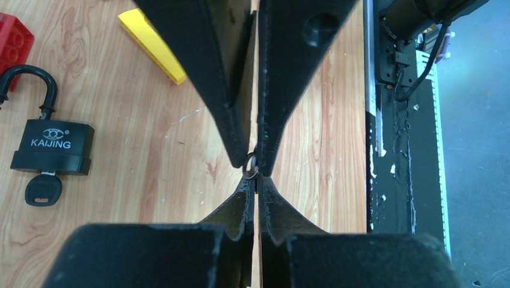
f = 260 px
Say someone nudges the small key at (43, 191) straight away from the middle of the picture. Would it slide left or right?
(A) left
(B) right
Answer: A
Splitting the image down the middle, would the left piece hold more or less of the black padlock at (53, 152) than the right piece?
(A) less
(B) more
Answer: B
Should a hand pushing the black padlock at (53, 152) toward the gripper rest on its right side, camera's view?
(A) no
(B) yes
Answer: A
